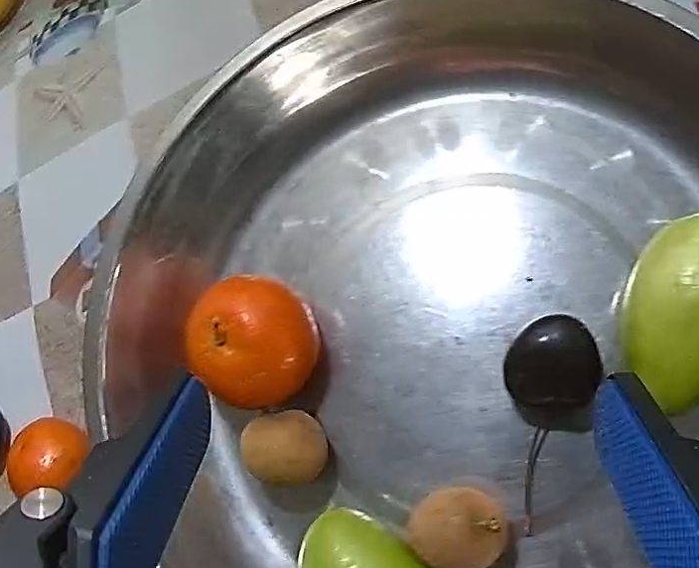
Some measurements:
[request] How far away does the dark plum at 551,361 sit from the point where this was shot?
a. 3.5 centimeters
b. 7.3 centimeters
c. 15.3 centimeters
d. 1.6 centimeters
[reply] c
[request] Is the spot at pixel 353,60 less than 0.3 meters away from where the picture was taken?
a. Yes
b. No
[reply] a
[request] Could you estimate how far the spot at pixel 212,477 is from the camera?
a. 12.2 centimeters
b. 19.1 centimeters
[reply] b
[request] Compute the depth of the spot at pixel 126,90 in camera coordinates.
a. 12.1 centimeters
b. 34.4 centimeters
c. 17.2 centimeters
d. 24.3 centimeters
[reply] d
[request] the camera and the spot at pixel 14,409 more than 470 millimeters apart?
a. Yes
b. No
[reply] b
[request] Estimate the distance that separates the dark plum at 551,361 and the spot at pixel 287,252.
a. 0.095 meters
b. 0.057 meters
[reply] a
